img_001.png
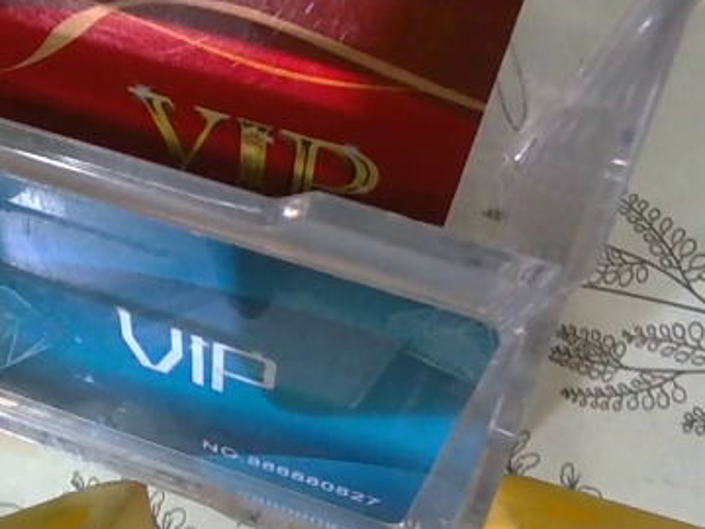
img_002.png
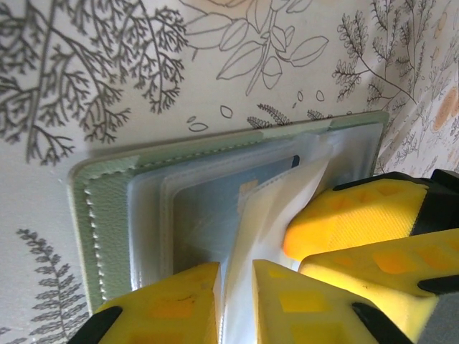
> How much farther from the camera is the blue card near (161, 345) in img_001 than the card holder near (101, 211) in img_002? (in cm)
2.4 cm
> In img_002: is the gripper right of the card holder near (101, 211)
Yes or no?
yes
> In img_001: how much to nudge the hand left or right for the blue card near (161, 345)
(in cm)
left 1.8 cm
